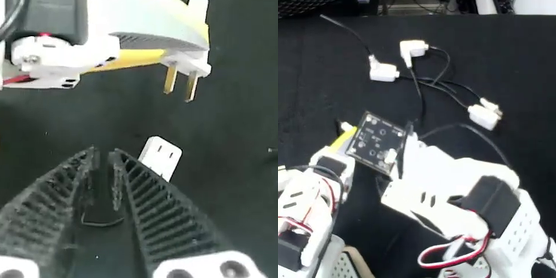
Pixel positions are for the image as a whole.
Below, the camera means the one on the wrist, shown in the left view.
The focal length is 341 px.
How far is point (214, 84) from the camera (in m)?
0.338
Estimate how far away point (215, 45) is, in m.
0.347
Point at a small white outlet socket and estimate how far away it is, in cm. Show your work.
Location: (160, 157)
Edges: (143, 147), (176, 166)
Span in the image = sqrt((176 - 143)^2 + (166 - 147)^2) = 38 px
Physical span ≈ 3.6 cm
Depth = focal length * physical span / span in the image = 341 * 3.6 / 38 = 32.3 cm
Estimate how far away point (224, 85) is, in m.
0.340
